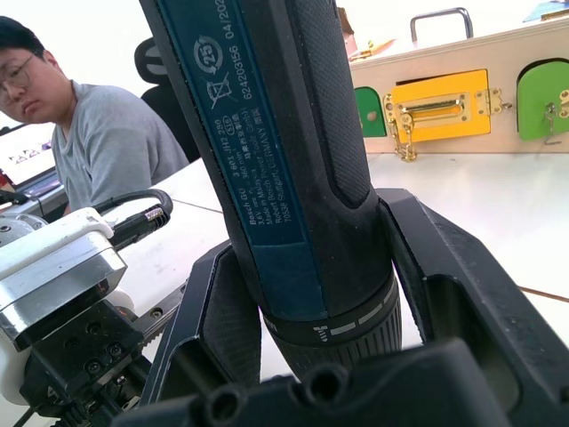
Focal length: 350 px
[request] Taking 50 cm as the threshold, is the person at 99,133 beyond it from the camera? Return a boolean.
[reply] true
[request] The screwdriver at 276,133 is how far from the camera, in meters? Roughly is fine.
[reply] about 0.06 m
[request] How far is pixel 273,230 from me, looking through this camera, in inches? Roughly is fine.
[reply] about 3 in
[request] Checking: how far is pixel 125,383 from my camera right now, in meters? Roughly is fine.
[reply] about 0.12 m
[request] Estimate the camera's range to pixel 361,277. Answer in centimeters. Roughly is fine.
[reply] about 7 cm
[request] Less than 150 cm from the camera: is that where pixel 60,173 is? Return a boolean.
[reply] true
